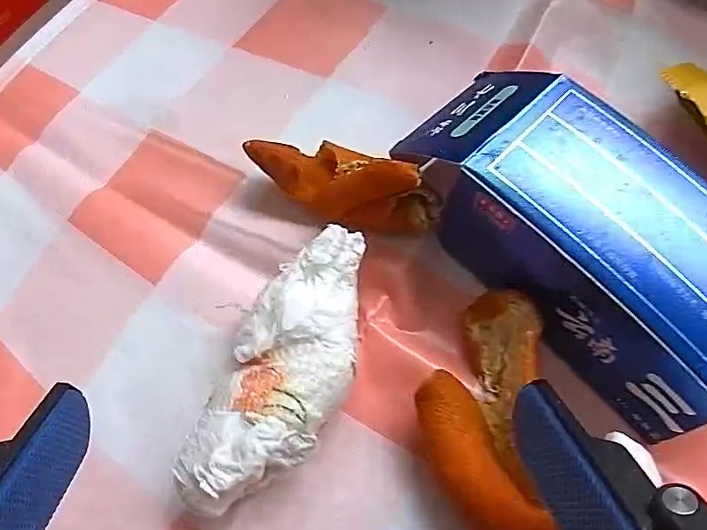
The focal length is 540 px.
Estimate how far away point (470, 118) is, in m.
0.167
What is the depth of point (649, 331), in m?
0.119
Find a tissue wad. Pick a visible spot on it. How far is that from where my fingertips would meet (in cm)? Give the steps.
Where the fingertips would meet: at (310, 391), depth ≈ 12.9 cm
Tissue wad: at (282, 383), depth ≈ 14.0 cm
Ahead = object depth - fingertip depth = 14.0 - 12.9 = 1.1 cm
Right of the fingertips ≈ -0.7 cm
Down from the fingertips ≈ 0.1 cm
Straight-line distance = sqrt(ahead^2 + right^2 + down^2) = sqrt(1.1^2 + (-0.7)^2 + 0.1^2) = 1.3 cm
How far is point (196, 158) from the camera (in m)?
0.216
